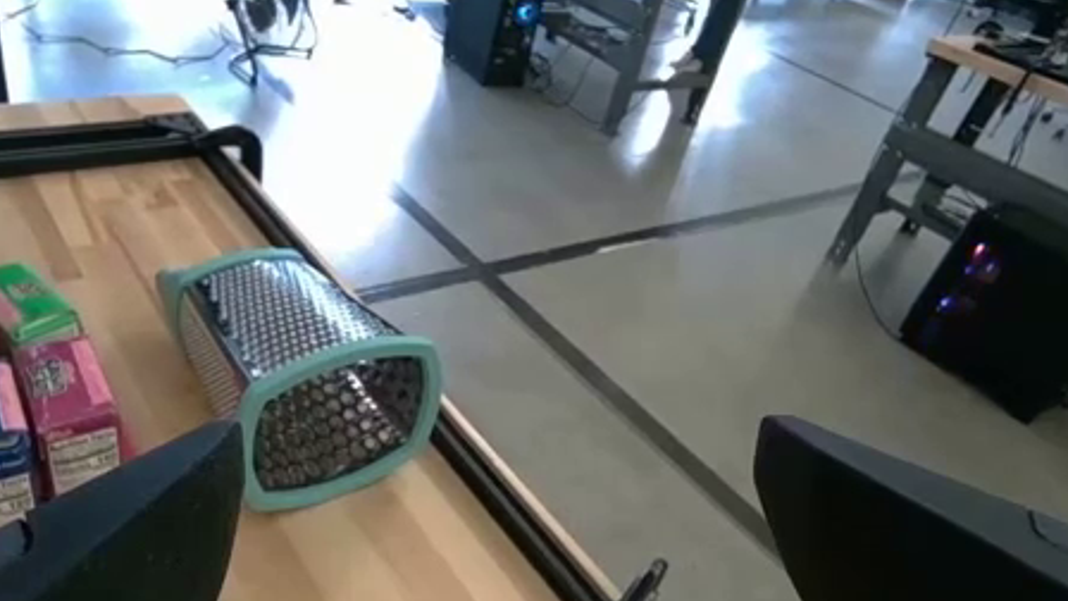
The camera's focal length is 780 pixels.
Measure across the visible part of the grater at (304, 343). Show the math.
Actual span ≈ 20.3 cm
Opposite edges: (264, 251), (365, 483)
Apparent span = sqrt((365 - 264)^2 + (483 - 251)^2) = 253 px
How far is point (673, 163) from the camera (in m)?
3.414
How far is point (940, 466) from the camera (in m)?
2.107
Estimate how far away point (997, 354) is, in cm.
237.5
